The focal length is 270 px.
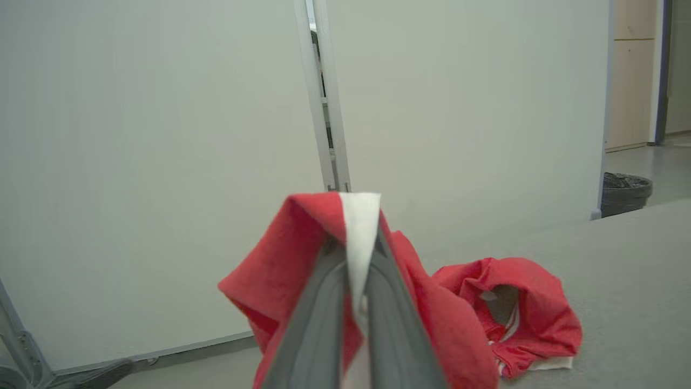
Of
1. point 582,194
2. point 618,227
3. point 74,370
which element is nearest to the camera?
point 618,227

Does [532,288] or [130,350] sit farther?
[130,350]

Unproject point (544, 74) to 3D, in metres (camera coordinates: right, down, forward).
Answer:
(0.654, -0.389, 0.844)

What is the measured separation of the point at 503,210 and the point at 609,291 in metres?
0.571

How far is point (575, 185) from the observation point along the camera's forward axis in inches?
37.06

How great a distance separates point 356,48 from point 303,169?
37.5cm

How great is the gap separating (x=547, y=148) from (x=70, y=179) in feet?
4.746

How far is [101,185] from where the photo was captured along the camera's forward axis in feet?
2.268

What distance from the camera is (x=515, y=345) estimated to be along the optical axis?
292 mm

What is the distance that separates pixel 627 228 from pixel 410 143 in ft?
1.783

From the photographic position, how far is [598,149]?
3.055 feet

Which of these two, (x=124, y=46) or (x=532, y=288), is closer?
(x=532, y=288)

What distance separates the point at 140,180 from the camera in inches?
27.84

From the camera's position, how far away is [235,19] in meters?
0.675

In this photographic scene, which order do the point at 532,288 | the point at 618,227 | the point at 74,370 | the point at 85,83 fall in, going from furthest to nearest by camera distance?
1. the point at 74,370
2. the point at 85,83
3. the point at 618,227
4. the point at 532,288

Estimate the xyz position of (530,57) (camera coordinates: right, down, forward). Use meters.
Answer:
(0.597, -0.434, 0.826)

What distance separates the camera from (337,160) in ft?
2.595

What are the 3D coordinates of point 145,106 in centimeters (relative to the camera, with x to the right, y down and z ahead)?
(-51.8, -22.5, 67.6)

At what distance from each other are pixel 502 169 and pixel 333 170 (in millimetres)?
569

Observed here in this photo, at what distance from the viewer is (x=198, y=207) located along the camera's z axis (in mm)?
747

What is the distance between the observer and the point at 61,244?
0.699m

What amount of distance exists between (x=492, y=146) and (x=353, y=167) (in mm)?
468

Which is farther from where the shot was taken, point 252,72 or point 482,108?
point 482,108
